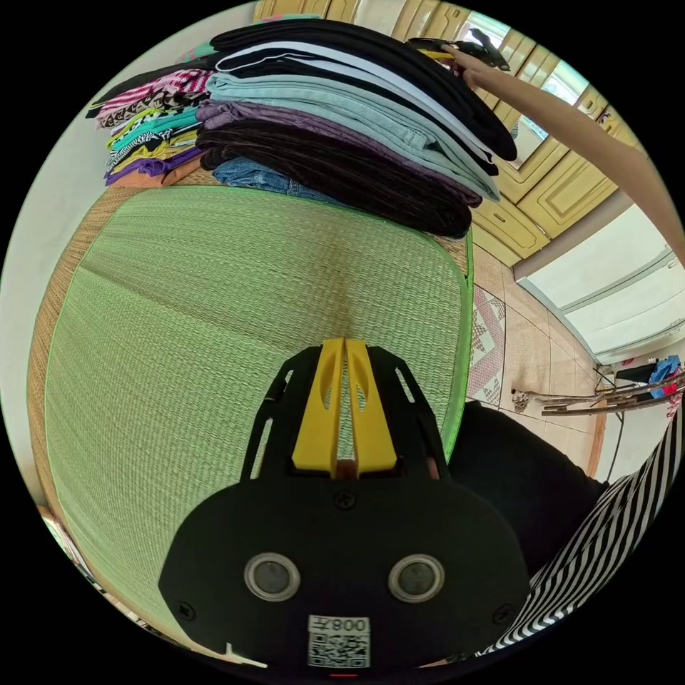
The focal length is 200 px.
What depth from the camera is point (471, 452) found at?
18.4 cm

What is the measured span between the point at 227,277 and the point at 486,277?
122.4 cm

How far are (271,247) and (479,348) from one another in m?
0.97

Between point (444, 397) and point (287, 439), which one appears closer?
point (287, 439)

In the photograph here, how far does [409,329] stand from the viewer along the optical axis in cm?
19.9

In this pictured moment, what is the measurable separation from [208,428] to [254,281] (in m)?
0.15

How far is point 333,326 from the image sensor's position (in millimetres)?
191

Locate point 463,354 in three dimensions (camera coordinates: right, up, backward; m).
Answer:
(0.130, -0.006, -0.200)

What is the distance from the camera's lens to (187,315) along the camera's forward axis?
6.81 inches

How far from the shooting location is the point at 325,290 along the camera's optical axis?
0.20 metres

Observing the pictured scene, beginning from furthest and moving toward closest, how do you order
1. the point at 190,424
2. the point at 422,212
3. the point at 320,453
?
the point at 422,212 > the point at 190,424 > the point at 320,453

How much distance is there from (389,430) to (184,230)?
33.0 centimetres

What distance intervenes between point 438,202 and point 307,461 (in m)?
0.28

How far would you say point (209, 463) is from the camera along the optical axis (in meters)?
0.15

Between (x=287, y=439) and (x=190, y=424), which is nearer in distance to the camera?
(x=287, y=439)

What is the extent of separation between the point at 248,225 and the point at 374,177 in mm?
161

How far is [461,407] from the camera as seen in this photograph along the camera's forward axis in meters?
0.19

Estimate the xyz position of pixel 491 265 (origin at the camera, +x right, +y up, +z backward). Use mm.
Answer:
(871, 499, -956)

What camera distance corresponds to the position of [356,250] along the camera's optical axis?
0.21m

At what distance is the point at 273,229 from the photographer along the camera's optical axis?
0.675 feet

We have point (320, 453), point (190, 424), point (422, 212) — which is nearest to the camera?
point (320, 453)

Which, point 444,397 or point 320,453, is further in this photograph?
point 444,397

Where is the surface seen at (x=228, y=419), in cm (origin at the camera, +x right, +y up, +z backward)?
(-10.9, -6.5, -16.2)
